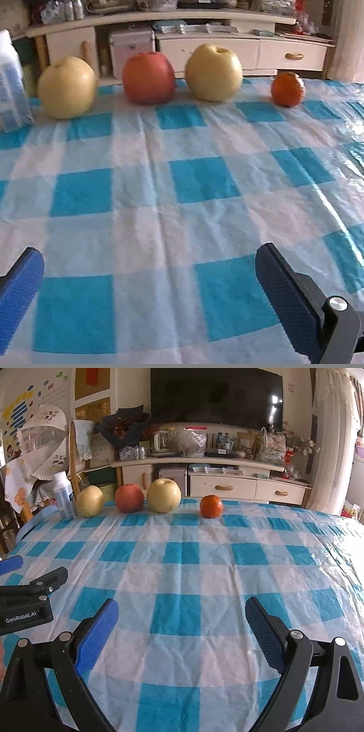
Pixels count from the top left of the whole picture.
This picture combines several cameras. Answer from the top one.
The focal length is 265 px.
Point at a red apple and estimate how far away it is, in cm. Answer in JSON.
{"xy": [149, 77], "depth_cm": 31.7}
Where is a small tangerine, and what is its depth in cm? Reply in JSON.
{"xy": [287, 89], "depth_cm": 31.8}
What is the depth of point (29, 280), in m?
0.094
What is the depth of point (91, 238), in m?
0.195
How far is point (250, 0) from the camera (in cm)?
120.8
